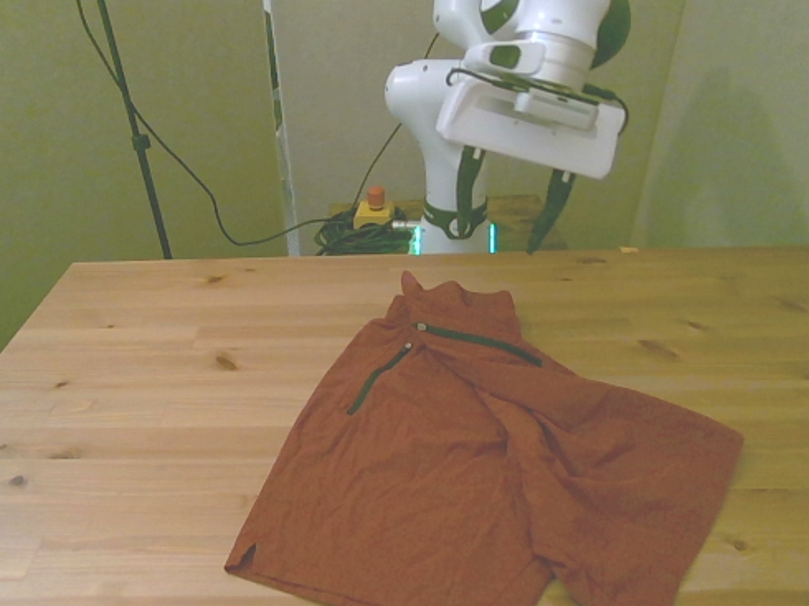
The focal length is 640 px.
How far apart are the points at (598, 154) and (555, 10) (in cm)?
15.7
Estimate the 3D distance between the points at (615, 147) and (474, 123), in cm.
16.1
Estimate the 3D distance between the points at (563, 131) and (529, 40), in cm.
10.2
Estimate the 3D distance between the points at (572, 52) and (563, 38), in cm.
1.8
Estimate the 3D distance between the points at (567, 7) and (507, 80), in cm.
8.8
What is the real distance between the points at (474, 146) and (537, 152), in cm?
6.9
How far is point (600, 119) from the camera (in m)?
0.698
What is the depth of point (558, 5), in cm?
65.1
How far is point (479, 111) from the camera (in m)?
0.682
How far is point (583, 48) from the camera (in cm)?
65.3
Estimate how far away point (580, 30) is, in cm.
65.0
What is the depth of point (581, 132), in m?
0.702
